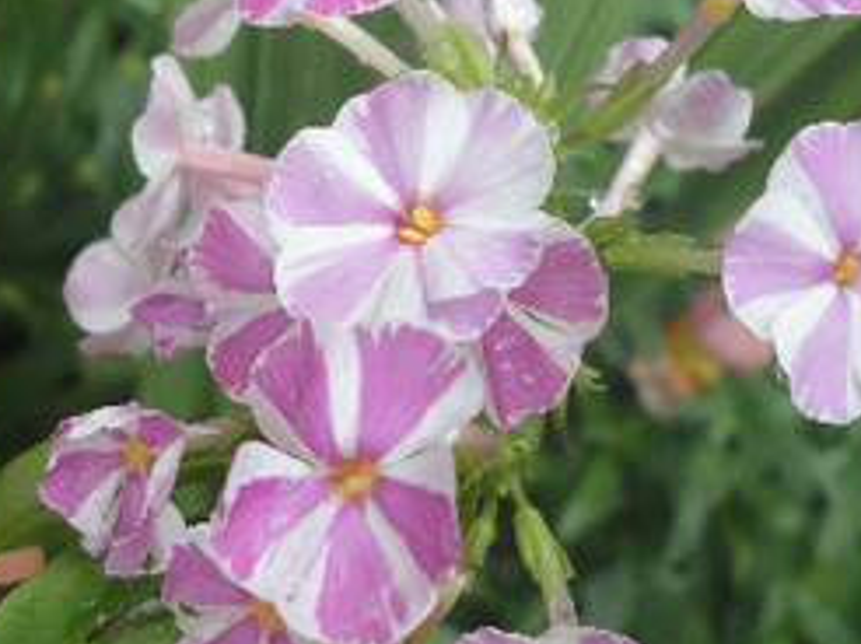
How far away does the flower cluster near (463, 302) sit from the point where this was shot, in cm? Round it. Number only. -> 17
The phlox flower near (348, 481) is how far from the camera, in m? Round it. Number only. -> 0.17
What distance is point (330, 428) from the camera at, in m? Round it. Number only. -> 0.17
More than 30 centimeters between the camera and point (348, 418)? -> No
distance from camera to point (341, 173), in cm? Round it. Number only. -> 17
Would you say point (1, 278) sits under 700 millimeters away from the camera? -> Yes
